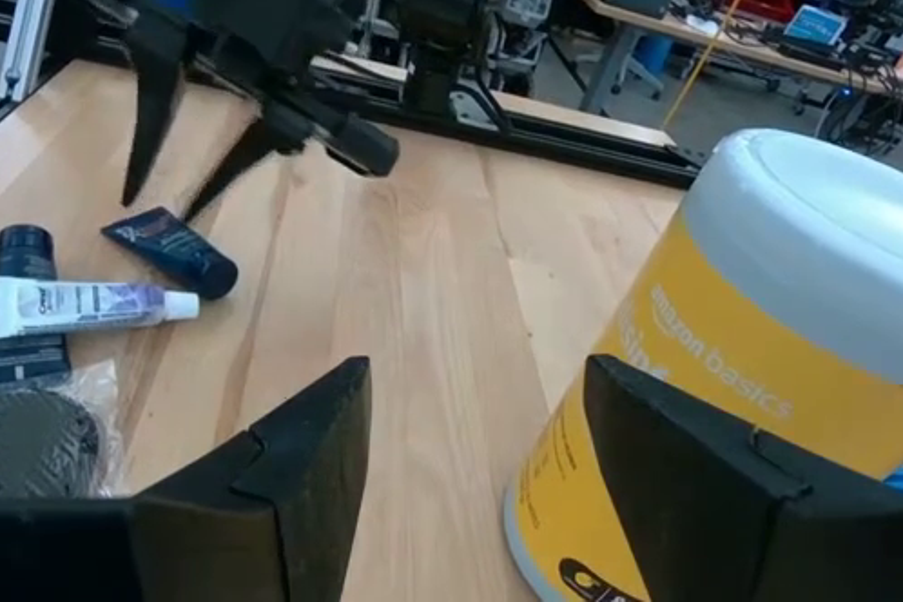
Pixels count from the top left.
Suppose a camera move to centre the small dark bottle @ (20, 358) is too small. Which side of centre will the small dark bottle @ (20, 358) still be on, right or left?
left
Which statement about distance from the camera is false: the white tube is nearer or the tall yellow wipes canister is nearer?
the white tube is nearer
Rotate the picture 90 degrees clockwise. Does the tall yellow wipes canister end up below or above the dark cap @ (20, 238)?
below
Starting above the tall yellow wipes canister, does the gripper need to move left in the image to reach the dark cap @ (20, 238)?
yes
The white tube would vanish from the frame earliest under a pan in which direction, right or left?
right
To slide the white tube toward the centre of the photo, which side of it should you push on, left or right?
left
